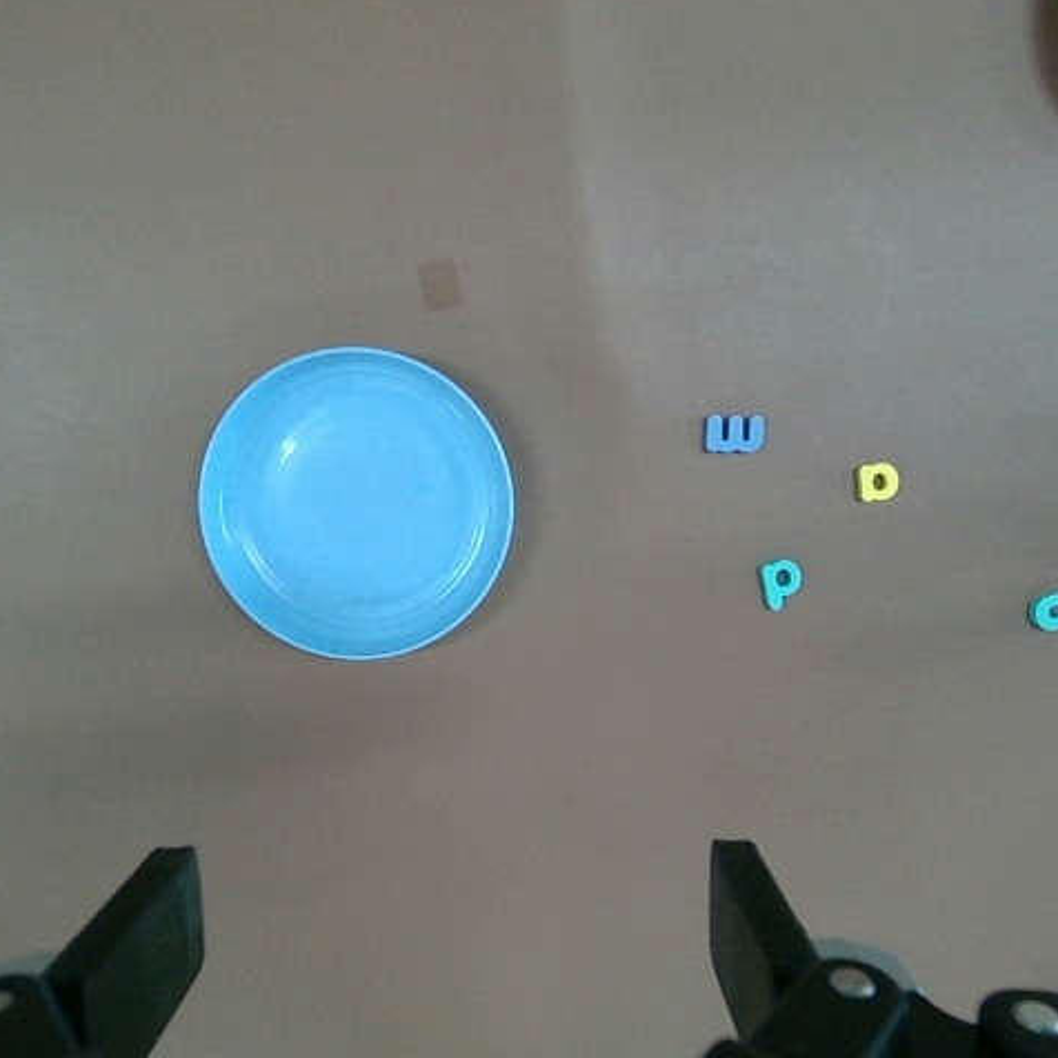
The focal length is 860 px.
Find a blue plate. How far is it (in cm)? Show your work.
Position in the image: (356, 478)
Edge pixels: (356, 347), (356, 659)
Span in pixels = 659 - 347 = 312 px
Real span ≈ 19.9 cm
Distance = focal length * real span / span in pixels = 860 * 19.9 / 312 = 54.9 cm
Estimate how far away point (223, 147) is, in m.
0.534
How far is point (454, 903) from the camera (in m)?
0.604
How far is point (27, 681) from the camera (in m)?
0.578
